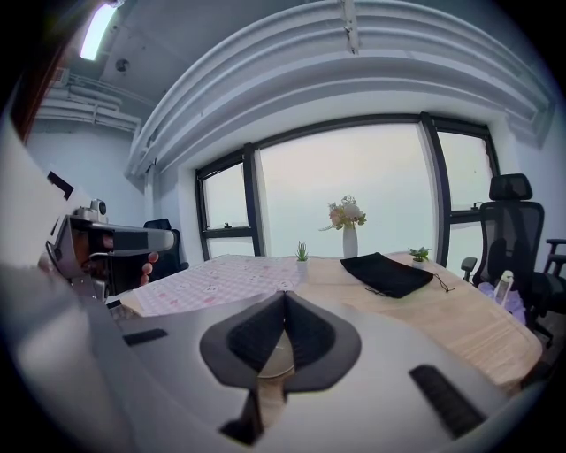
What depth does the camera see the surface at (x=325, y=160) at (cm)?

It's about 106.6 cm away.

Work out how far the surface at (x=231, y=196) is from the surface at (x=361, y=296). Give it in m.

That's roughly 1.520 m.

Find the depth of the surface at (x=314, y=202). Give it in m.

Roughly 1.148 m.

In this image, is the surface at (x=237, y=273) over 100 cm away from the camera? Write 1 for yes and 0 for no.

0

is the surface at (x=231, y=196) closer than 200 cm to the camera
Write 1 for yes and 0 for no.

1

